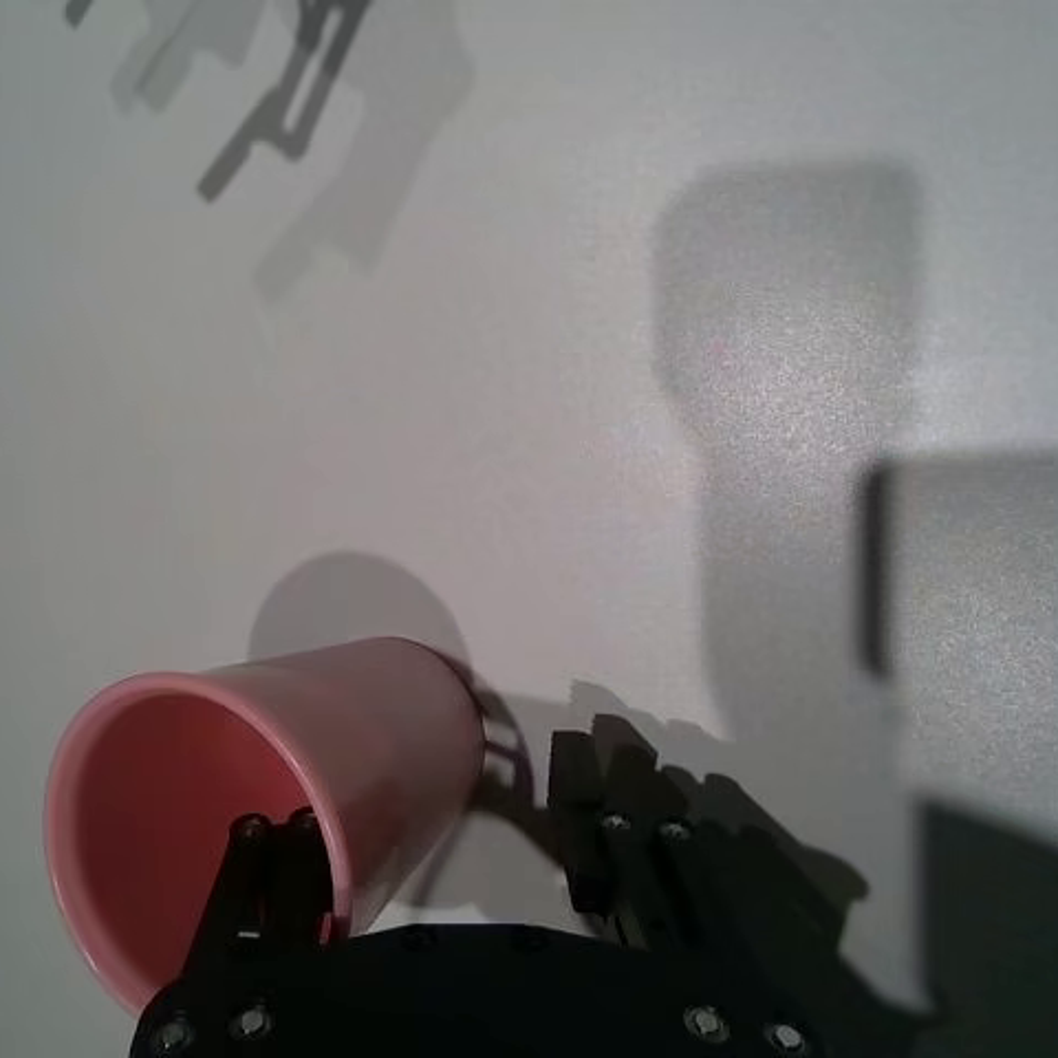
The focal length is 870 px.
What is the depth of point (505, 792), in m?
0.21
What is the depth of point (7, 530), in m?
0.30
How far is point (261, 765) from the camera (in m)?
0.20
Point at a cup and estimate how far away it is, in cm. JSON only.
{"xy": [362, 732], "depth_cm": 15.7}
